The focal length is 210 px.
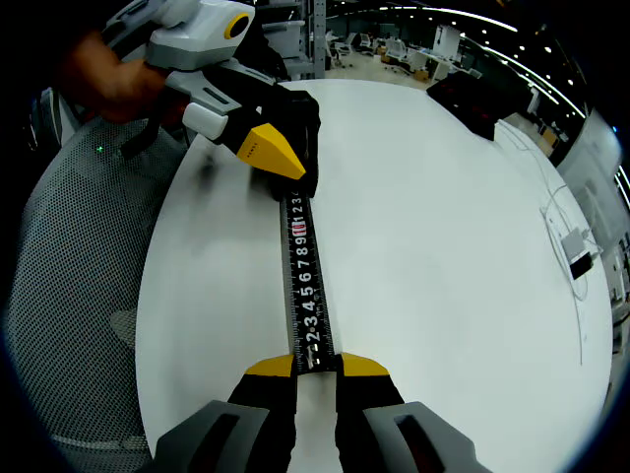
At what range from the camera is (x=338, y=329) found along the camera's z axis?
0.434 feet

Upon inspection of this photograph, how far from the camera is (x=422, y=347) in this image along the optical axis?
0.405ft

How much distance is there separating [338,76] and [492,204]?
2964 mm

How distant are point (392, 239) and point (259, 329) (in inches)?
4.81

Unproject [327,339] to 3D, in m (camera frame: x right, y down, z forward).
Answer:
(0.006, 0.050, 0.109)

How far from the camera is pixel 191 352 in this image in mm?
122

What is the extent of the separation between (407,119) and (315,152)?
0.23 metres

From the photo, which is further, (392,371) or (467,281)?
(467,281)

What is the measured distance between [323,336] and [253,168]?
179 mm

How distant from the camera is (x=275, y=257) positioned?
15.6cm

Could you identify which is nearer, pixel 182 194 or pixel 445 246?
pixel 445 246

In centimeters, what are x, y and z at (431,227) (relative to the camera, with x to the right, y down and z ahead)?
(10.3, -2.1, 16.7)

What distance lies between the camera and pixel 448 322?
0.426 ft

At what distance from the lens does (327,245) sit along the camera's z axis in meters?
0.16

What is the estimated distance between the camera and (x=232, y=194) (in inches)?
7.37

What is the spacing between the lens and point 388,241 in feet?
0.53

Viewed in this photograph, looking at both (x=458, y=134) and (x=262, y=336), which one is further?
(x=458, y=134)
